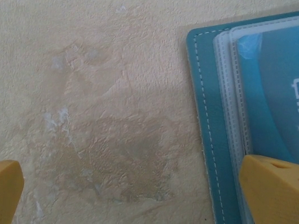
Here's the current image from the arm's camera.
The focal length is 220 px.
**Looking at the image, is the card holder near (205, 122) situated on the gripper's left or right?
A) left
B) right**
B

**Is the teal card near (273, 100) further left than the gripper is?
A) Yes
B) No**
B

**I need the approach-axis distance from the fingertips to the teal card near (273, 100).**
1.6 cm.

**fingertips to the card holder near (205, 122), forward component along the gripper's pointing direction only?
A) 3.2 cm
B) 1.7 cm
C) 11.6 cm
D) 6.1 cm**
B

